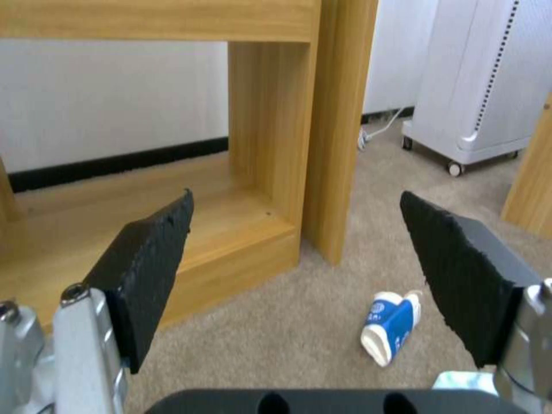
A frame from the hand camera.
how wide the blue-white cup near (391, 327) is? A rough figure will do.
9 centimeters
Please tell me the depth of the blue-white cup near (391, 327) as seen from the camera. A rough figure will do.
51 centimeters
